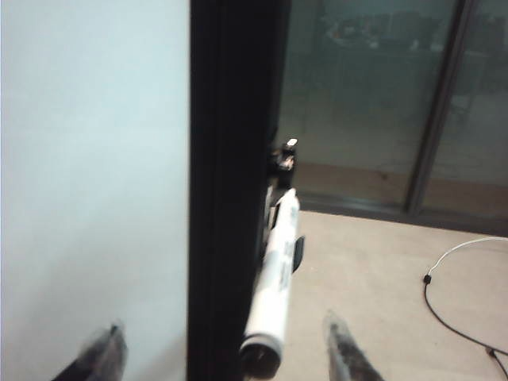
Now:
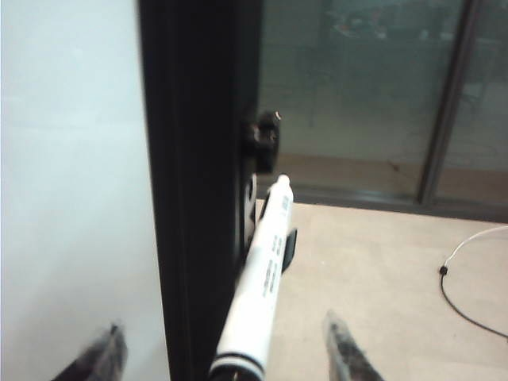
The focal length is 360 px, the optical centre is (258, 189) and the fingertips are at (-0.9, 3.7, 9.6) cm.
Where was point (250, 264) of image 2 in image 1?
[268, 265]
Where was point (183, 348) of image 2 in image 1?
[202, 339]
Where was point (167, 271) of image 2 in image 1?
[195, 268]
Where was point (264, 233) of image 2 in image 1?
[278, 239]
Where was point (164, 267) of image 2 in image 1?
[193, 265]
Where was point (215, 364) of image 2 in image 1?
[244, 344]
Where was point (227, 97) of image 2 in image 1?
[260, 131]
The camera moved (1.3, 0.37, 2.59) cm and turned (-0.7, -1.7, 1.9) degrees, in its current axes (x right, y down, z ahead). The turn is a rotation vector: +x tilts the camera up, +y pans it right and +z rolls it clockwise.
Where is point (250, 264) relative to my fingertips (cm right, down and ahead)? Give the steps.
In image 1: (268, 265)
Lens distortion: small
Without the rotation = (268, 265) rotated by (0.7, 1.7, -1.9) degrees = (281, 260)
Disparity in x = 281 - 250 = 31 px
Pixels from centre = 281 - 258 = 23 px
Depth = (focal length * move right - pixels from centre * move ahead) / disparity = (360 * 1.3 - 23 * 2.59) / 31 = (468 - 59.57) / 31 = 408.43 / 31 = 13.2 cm
Right of the camera = (x - centre x) * depth / focal length = (250 - 258) * 13.2 / 360 = -0.3 cm
Down from the camera = (y - centre y) * depth / focal length = (264 - 189) * 13.2 / 360 = 2.8 cm
Offset = (right, down, depth) - fingertips = (-0.3, 2.8, 13.2) - (-0.9, 3.7, 9.6) = (0.6, -0.9, 3.6) cm
Is that point where the fingertips would close? no
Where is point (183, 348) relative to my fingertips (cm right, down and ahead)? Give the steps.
In image 1: (202, 339)
Lens distortion: small
Without the rotation = (202, 339) rotated by (0.7, 1.7, -1.9) degrees = (218, 335)
Disparity in x = 218 - 183 = 35 px
Pixels from centre = 218 - 258 = -40 px
Depth = (focal length * move right - pixels from centre * move ahead) / disparity = (360 * 1.3 - (-40) * 2.59) / 35 = (468 - (-103.6)) / 35 = 571.6 / 35 = 16.3 cm
Right of the camera = (x - centre x) * depth / focal length = (183 - 258) * 16.3 / 360 = -3.4 cm
Down from the camera = (y - centre y) * depth / focal length = (348 - 189) * 16.3 / 360 = 7.2 cm
Offset = (right, down, depth) - fingertips = (-3.4, 7.2, 16.3) - (-0.9, 3.7, 9.6) = (-2.5, 3.5, 6.7) cm
Is that point where the fingertips would close? no
